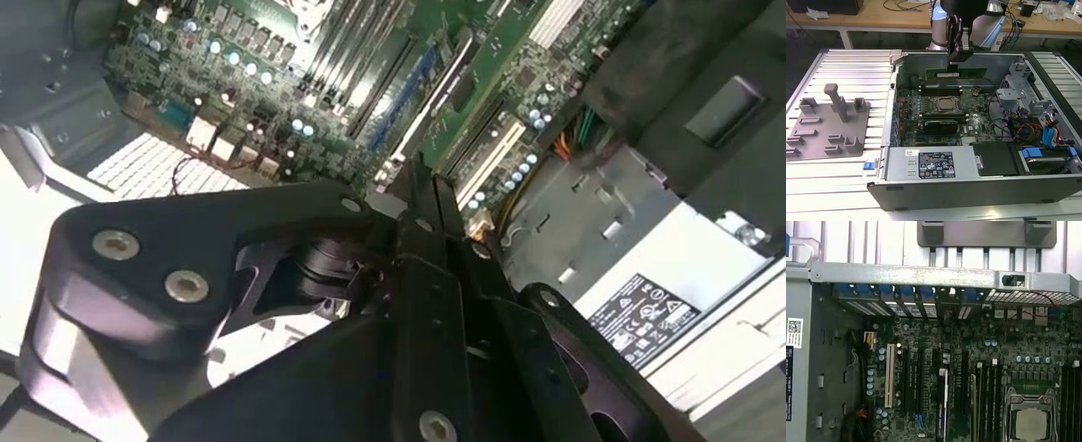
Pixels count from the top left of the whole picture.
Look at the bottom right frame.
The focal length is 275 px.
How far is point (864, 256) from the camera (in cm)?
39.8
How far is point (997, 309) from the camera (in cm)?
37.2
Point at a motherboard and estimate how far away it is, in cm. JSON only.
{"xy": [945, 371], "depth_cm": 31.7}
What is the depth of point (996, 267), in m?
0.406
